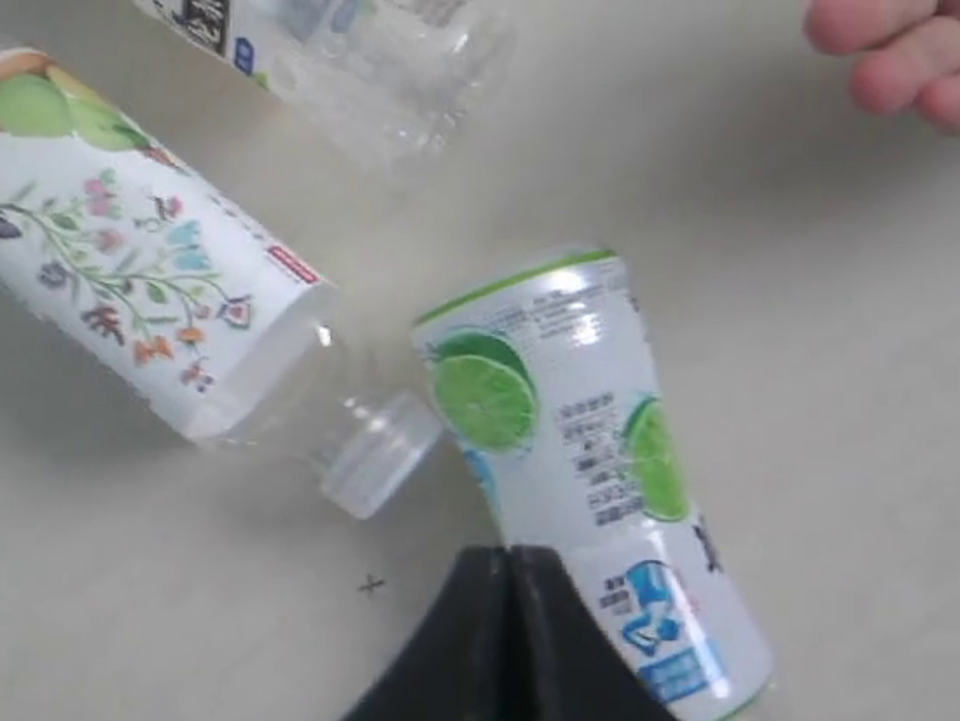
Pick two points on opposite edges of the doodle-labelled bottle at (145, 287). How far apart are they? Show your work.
Real size ≈ 5.7 cm
Opposite edges: (92, 353), (220, 197)
Size in pixels = √((220 − 92)² + (353 − 197)²) = 202 px
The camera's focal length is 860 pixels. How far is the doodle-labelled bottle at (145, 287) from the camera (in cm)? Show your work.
Distance = focal length × real size ÷ size in pixels = 860 × 5.7 ÷ 202 = 24.3 cm
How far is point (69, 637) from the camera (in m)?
0.301
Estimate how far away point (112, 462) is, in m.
0.303
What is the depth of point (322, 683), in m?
0.302
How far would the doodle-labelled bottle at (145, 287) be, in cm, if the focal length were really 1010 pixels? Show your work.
Distance = focal length × real size ÷ size in pixels = 1010 × 5.7 ÷ 202 = 28.5 cm
